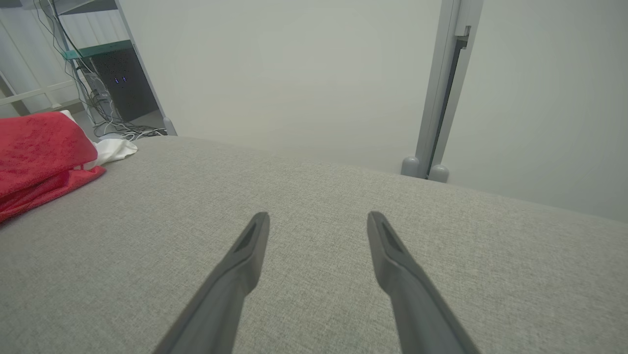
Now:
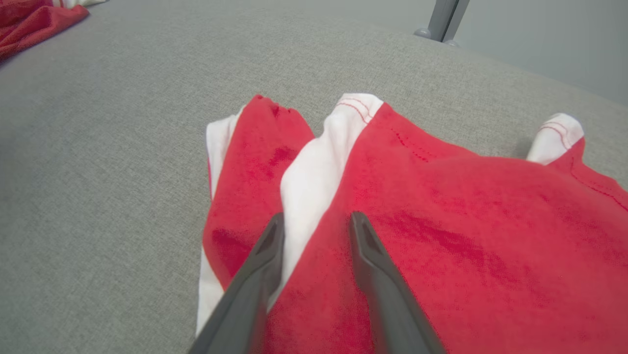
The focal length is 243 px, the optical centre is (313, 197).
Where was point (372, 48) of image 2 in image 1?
[368, 201]
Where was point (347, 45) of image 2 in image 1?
[343, 200]
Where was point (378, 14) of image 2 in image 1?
[368, 148]
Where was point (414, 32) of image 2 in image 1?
[402, 162]
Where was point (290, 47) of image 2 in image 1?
[288, 205]
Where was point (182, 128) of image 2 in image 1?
[163, 318]
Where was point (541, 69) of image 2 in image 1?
[534, 183]
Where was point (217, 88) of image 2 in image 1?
[210, 260]
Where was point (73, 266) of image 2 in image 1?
out of view
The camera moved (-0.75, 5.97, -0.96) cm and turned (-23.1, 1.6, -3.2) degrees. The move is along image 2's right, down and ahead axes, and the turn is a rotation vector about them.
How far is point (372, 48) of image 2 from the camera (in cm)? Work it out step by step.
In image 1: (368, 201)
Lens distortion: small
Corrected for the turn = (368, 201) rotated by (23.1, -1.6, 3.2) degrees = (367, 102)
Parallax in y = 102 - 48 = 54 px
Pixels from centre = 102 - 197 = -95 px
Depth = (focal length * move down - pixels from centre * move ahead) / parallax = (243 * 5.97 - (-95) * (-0.96)) / 54 = (1450.71 - 91.2) / 54 = 1359.51 / 54 = 25.2 cm
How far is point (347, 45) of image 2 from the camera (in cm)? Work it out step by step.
In image 1: (343, 200)
Lens distortion: small
Corrected for the turn = (343, 200) rotated by (23.1, -1.6, 3.2) degrees = (341, 99)
Parallax in y = 99 - 45 = 54 px
Pixels from centre = 99 - 197 = -98 px
Depth = (focal length * move down - pixels from centre * move ahead) / parallax = (243 * 5.97 - (-98) * (-0.96)) / 54 = (1450.71 - 94.08) / 54 = 1356.63 / 54 = 25.1 cm
